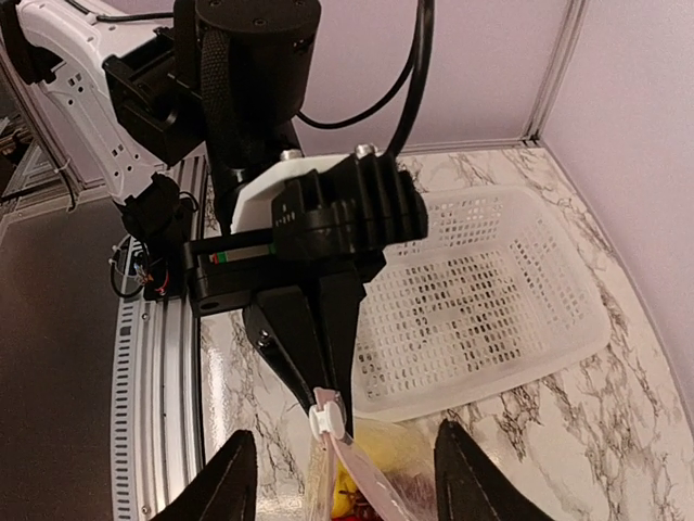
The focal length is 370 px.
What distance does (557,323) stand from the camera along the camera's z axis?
0.46 m

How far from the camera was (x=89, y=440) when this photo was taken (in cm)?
39.2

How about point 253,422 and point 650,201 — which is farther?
point 650,201

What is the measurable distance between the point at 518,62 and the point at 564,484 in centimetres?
74.9

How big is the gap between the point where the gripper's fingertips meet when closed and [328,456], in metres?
0.05

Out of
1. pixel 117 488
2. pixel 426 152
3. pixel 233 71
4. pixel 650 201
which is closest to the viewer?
pixel 233 71

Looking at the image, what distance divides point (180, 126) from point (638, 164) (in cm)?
68.1

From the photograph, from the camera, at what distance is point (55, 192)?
0.66m

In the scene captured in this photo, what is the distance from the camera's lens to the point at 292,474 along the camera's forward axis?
1.263ft

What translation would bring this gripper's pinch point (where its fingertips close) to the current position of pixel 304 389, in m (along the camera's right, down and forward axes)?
(-0.017, 0.011, 0.078)

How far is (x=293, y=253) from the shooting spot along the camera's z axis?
0.366 ft

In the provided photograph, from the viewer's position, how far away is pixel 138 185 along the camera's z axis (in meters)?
0.43

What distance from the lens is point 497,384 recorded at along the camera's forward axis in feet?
1.20

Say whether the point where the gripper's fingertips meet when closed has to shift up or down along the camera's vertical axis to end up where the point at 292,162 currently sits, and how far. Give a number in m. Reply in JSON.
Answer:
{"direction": "up", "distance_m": 0.079}

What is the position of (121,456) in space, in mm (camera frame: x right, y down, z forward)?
(-282, 259, 384)

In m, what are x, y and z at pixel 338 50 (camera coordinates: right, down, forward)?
(0.002, -0.349, 0.567)

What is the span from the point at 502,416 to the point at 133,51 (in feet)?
1.74

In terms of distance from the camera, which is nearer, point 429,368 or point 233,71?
point 233,71

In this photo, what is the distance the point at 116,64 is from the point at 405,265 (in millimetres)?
449

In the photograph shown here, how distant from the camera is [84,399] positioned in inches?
16.66

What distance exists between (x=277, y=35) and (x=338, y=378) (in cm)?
14.6

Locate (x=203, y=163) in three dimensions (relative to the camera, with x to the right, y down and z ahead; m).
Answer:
(-0.264, -0.184, 0.687)

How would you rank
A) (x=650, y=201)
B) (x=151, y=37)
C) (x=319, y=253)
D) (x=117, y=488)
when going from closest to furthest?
(x=319, y=253)
(x=151, y=37)
(x=117, y=488)
(x=650, y=201)

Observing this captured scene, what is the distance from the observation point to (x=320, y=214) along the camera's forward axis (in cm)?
9.0

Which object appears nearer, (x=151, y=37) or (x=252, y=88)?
(x=252, y=88)

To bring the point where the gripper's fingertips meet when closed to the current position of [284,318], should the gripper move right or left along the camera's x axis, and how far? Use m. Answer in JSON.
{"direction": "left", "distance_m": 0.023}

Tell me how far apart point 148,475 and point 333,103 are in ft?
2.19
